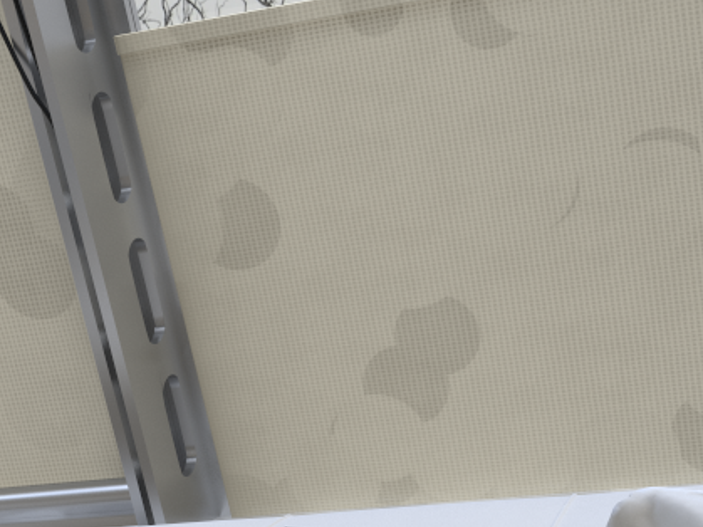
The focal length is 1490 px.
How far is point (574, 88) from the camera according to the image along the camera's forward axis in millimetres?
2752

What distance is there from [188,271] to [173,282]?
7 cm

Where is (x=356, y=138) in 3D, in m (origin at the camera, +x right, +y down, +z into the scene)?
(0.01, -0.24, 2.87)

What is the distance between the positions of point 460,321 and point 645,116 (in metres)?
0.53

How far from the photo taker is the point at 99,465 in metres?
3.22

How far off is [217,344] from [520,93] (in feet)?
2.66

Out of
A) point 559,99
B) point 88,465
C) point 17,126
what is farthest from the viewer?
point 88,465

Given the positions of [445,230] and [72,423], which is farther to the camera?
[72,423]

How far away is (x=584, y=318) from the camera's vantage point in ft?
9.45

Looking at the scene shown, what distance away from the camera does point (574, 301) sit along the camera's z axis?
9.43ft

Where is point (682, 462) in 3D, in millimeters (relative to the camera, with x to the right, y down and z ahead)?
(648, 391, 2927)

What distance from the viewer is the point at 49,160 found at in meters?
2.86

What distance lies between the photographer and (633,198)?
9.15 feet

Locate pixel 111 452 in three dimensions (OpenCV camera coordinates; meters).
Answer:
(-0.52, 0.41, 3.20)

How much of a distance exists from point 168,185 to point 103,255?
242 millimetres

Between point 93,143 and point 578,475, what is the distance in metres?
1.16

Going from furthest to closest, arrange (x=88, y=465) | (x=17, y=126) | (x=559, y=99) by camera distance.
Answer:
1. (x=88, y=465)
2. (x=17, y=126)
3. (x=559, y=99)

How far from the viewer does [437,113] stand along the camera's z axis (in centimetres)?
282

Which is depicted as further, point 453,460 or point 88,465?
point 88,465

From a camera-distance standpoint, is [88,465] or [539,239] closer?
[539,239]

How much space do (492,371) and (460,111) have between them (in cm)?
52

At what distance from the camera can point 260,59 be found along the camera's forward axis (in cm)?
286

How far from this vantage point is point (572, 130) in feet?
9.10
